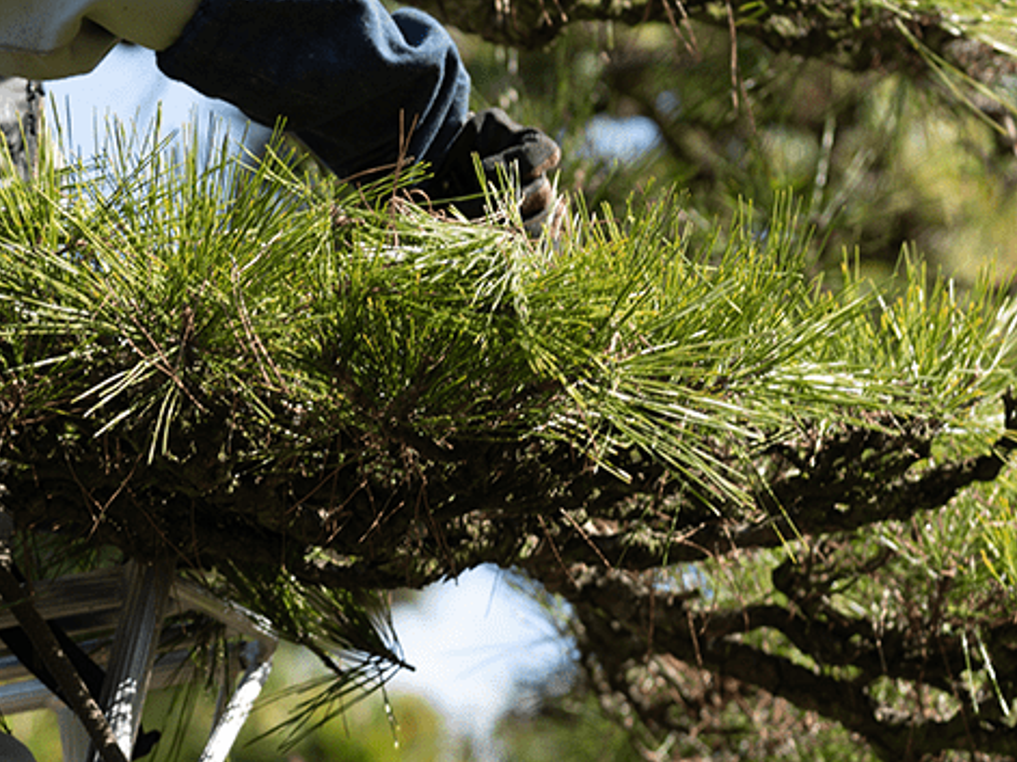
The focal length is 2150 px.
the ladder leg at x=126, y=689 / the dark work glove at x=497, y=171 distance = 0.51m
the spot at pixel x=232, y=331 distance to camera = 1.49m
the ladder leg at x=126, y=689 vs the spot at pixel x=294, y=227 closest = The spot at pixel x=294, y=227
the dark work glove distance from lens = 1.66m
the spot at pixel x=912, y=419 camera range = 1.71m
